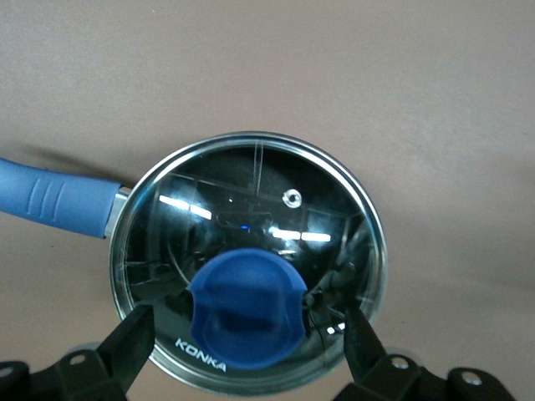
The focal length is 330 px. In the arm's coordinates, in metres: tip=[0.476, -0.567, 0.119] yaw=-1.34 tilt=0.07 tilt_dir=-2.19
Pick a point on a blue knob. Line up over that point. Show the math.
Blue knob: at (246, 309)
Going straight down, the gripper lands at: (249, 326)
Error right in the image ≈ -0.001 m
Error up in the image ≈ 0.012 m
Image right, in the arm's axes = (cos(yaw), sin(yaw)) = (cos(-1.34), sin(-1.34)) = (0.229, -0.973)
Image up, in the arm's axes = (-sin(yaw), cos(yaw)) = (0.973, 0.229)
Move = error right × image right + error up × image up = -0.001 × (0.229, -0.973) + 0.012 × (0.973, 0.229) = (0.011, 0.004) m
Goal = tip + move = (0.476, -0.567) + (0.011, 0.004) = (0.487, -0.563) m
Length of the move = √(0.011² + 0.004²) = 0.012 m
Lined up before moving (within 0.02 m)? 0.012 < 0.02, so yes
